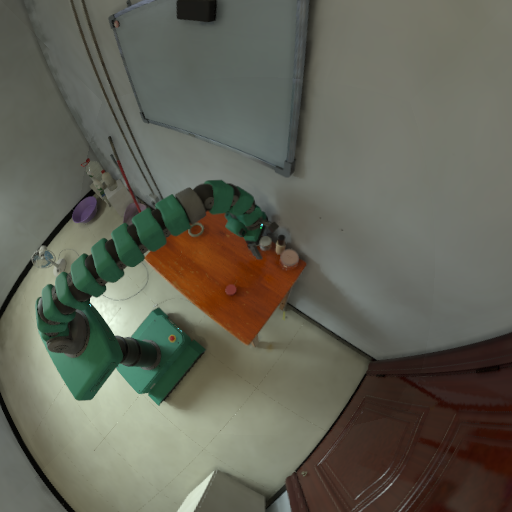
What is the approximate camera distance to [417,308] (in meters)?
0.646

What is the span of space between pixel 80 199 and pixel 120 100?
1.899m

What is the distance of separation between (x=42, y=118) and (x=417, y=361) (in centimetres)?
330.6

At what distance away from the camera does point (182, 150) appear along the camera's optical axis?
0.840m

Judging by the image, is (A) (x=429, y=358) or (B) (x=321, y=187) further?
(A) (x=429, y=358)

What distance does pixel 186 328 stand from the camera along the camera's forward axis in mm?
1521

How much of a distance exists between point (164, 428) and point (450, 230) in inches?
72.34

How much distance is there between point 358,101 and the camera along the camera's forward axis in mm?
321

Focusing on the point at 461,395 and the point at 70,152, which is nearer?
the point at 461,395

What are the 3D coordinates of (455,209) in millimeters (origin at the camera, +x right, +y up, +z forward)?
(409, 95, 334)

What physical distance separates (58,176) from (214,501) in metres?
3.001

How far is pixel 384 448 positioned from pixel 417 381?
33.9 cm

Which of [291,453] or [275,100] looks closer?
[275,100]

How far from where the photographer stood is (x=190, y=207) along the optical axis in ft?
1.744

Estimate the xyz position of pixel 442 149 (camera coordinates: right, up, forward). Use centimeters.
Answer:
(33.0, 18.8, 27.6)

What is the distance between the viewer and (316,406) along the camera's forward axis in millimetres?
1251

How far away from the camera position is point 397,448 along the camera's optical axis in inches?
20.85

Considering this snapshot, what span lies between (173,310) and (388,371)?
1.503 meters

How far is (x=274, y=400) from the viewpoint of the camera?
128.6 centimetres

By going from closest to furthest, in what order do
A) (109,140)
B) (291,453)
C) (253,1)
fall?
(253,1)
(291,453)
(109,140)

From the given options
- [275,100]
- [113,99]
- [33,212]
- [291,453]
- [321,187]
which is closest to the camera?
[275,100]

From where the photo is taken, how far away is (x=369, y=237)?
581 millimetres

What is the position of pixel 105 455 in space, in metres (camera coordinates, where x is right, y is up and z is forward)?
(-1.184, -1.569, 1.009)
